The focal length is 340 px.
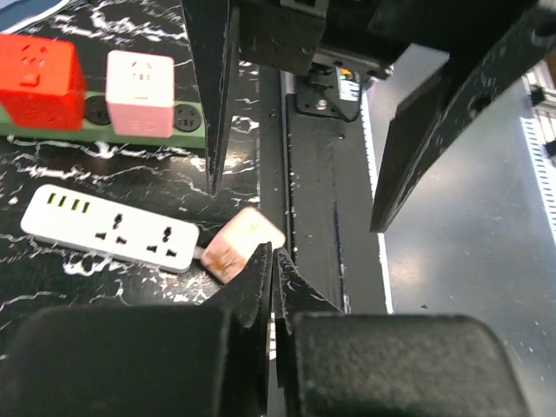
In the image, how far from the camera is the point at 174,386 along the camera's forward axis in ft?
0.12

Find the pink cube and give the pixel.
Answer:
[248,246]

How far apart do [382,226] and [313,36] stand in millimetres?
100

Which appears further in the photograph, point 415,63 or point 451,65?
point 415,63

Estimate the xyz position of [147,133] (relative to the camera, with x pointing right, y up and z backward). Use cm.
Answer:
(-14.1, 8.4, -36.0)

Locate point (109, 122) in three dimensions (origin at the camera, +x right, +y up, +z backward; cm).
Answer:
(-18.2, 9.6, -36.1)

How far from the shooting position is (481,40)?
0.420 feet

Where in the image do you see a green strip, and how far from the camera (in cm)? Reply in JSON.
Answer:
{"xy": [148, 139], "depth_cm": 38.6}

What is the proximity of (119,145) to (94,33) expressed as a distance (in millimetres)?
158

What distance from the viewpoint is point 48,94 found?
0.29 m

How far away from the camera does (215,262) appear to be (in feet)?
1.13

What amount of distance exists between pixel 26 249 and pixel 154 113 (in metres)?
0.18

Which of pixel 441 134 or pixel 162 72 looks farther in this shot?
pixel 162 72

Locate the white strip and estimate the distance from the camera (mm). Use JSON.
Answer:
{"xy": [109, 237], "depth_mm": 328}

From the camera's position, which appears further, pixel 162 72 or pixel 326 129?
pixel 326 129

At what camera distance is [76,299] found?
0.33 m

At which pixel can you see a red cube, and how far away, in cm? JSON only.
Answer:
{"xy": [39, 74], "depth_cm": 29.3}

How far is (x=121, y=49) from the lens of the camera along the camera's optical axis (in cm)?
42.4

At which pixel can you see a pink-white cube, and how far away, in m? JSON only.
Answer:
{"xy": [139, 83], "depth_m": 0.320}

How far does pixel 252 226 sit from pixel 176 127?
14.7 centimetres

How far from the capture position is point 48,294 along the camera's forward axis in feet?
1.06

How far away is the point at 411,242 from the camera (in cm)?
46.9
